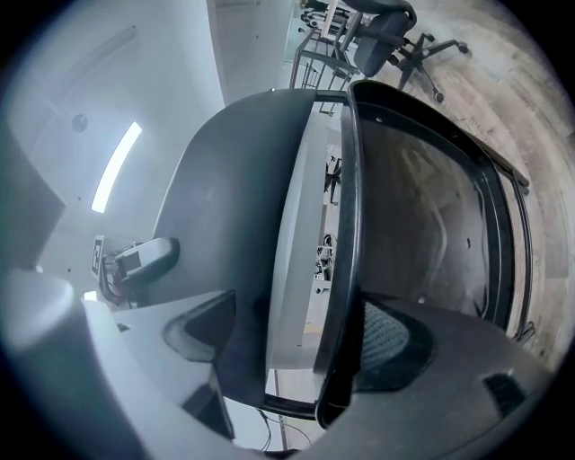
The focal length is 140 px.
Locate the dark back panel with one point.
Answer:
(224, 206)

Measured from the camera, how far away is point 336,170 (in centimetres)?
174.0
